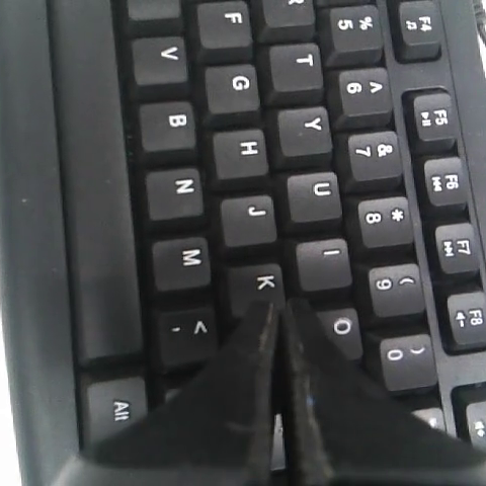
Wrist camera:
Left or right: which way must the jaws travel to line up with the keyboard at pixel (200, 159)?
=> left
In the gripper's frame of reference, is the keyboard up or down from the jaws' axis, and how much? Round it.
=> 4 centimetres up
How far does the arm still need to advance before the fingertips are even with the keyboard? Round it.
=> ~4 centimetres
